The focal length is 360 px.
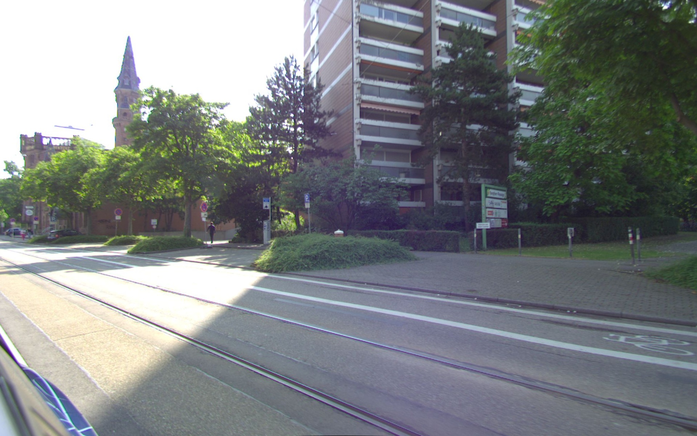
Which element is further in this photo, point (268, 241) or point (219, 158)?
point (268, 241)

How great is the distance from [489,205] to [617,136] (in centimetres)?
720

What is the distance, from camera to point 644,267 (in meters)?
10.2

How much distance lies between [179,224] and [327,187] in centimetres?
3872

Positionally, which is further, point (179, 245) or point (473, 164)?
point (473, 164)

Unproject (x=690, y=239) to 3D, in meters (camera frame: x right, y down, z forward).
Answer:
(17.84, 1.15, 18.59)

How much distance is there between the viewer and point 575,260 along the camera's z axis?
12.1 metres

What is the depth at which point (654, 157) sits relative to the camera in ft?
49.8

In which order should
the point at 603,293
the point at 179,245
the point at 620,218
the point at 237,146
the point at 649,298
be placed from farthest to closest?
1. the point at 237,146
2. the point at 179,245
3. the point at 620,218
4. the point at 603,293
5. the point at 649,298

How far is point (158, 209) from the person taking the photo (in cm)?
4144

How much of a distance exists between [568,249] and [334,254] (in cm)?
1056

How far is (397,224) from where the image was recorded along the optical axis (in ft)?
73.5

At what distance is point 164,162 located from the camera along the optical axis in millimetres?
20288

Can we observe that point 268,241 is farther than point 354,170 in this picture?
Yes

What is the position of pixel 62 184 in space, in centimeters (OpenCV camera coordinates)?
(-2830, -318, 3657)

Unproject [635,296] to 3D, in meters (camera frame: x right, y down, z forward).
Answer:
(5.73, 1.52, 7.11)

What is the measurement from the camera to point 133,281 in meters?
9.76

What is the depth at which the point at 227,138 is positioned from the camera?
23.3 m

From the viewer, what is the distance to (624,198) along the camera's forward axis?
18.6 m

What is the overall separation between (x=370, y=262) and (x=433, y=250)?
2.54 metres

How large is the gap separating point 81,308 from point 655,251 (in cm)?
1826

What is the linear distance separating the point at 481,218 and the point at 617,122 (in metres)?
7.93

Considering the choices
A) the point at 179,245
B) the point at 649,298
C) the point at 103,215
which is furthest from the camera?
the point at 103,215
